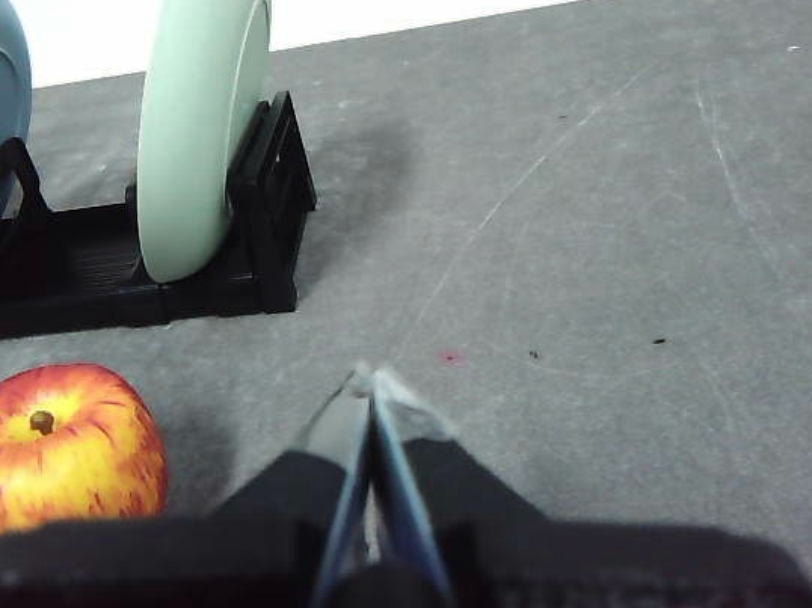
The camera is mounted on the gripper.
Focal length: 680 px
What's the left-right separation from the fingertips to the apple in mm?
left: 98 mm
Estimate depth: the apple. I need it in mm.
209 mm
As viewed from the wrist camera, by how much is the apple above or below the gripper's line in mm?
down: 64 mm
